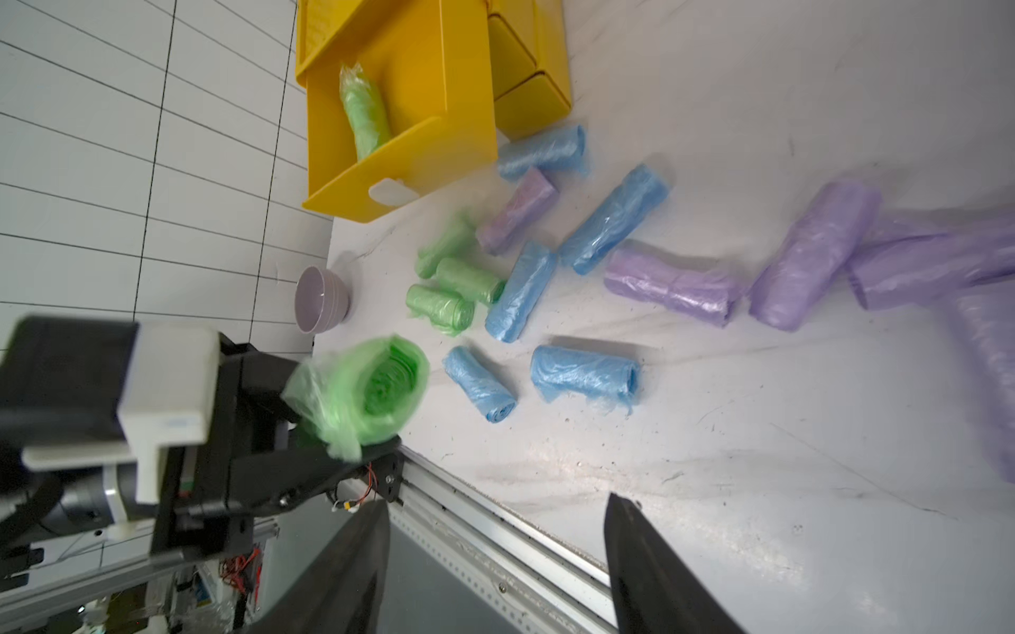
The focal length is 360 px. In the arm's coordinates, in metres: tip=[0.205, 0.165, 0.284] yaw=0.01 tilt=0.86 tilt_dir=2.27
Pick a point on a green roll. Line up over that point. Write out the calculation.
Green roll: at (449, 311)
Where the gripper would land: (682, 423)
Offset right in the image ~ -0.256 m
Offset up in the image ~ 0.114 m
Image right, in the arm's axes = (cos(yaw), sin(yaw)) = (cos(0.01), sin(0.01)) = (1.000, 0.010)
Image up, in the arm's axes = (-sin(yaw), cos(yaw)) = (-0.010, 1.000)
Move = offset right * image right + offset up * image up = -0.256 * (1.000, 0.010) + 0.114 * (-0.010, 1.000) = (-0.257, 0.111) m
Goal = tip + move = (0.205, 0.165) + (-0.257, 0.111) = (-0.052, 0.276) m
Distance to move = sqrt((-0.257)**2 + 0.111**2) = 0.280 m
Already lined up (within 0.02 m)? 0.280 >= 0.02, so no
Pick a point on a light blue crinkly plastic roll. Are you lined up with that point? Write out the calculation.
Light blue crinkly plastic roll: at (481, 386)
Where the gripper would land: (682, 423)
Offset right in the image ~ -0.201 m
Offset up in the image ~ 0.027 m
Image right, in the arm's axes = (cos(yaw), sin(yaw)) = (cos(0.01), sin(0.01)) = (1.000, 0.010)
Image up, in the arm's axes = (-sin(yaw), cos(yaw)) = (-0.010, 1.000)
Move = offset right * image right + offset up * image up = -0.201 * (1.000, 0.010) + 0.027 * (-0.010, 1.000) = (-0.201, 0.025) m
Goal = tip + move = (0.205, 0.165) + (-0.201, 0.025) = (0.004, 0.190) m
Distance to move = sqrt((-0.201)**2 + 0.025**2) = 0.203 m
Lined up (within 0.02 m)? 0.203 >= 0.02, so no
